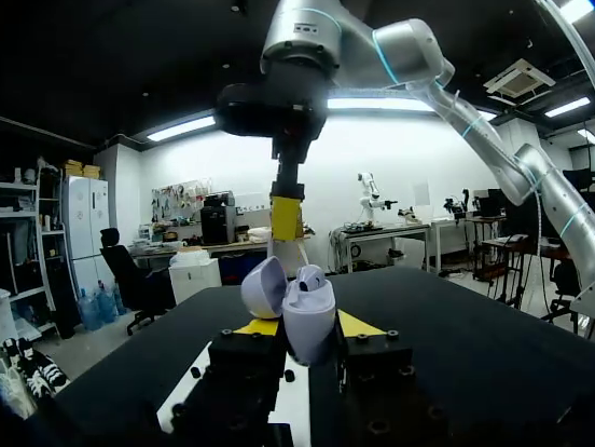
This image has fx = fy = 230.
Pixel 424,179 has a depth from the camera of 2.92 metres.
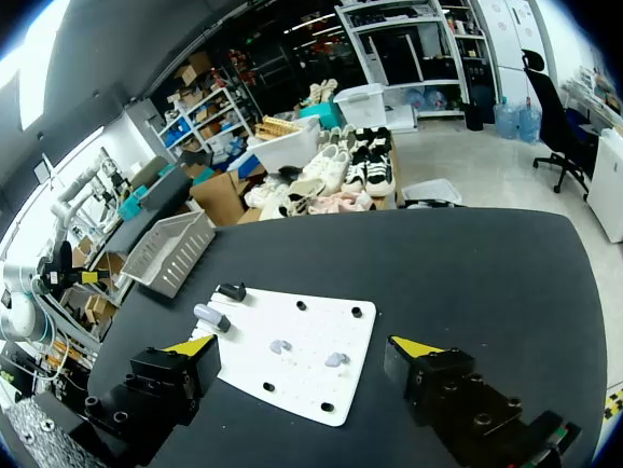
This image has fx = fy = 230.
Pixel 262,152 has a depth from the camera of 1.25 metres.
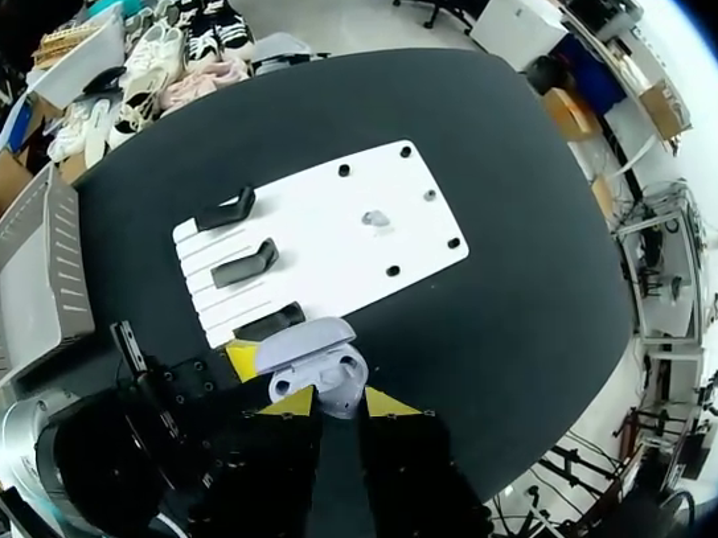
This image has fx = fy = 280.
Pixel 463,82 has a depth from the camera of 0.37 metres.
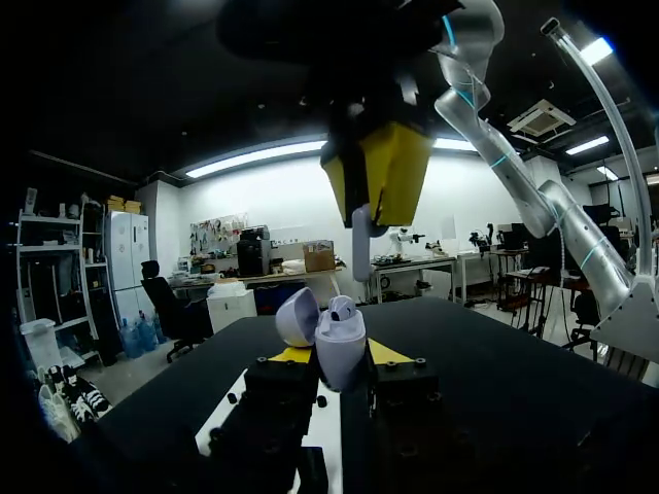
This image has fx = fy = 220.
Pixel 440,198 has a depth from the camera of 3.04 metres.
